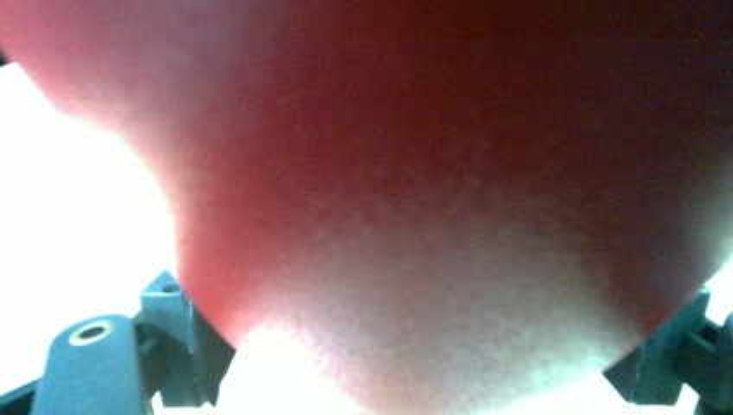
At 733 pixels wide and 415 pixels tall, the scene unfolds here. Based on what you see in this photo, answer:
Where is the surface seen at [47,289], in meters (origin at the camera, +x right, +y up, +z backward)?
(-0.183, -0.047, -0.214)

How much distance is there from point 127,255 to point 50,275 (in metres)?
0.042

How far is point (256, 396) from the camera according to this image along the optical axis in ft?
0.549

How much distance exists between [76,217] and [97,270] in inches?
2.28

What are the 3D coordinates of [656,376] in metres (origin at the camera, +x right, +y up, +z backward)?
(0.055, -0.031, -0.070)

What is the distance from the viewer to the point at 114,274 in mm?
221

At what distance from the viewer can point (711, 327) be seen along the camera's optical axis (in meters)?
0.067

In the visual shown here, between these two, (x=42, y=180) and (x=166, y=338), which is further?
(x=42, y=180)

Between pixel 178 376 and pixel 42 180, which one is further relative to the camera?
pixel 42 180

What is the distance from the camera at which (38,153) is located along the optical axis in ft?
1.005

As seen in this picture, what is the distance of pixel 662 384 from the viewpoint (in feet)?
0.232

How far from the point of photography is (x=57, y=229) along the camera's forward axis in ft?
0.814

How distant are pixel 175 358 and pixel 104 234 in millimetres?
217

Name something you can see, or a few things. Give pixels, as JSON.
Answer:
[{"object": "red cup", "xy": [415, 173]}]

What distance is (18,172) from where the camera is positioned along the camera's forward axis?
0.952 feet

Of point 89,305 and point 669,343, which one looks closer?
point 669,343

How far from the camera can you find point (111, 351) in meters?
0.060

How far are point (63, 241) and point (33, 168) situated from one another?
98mm
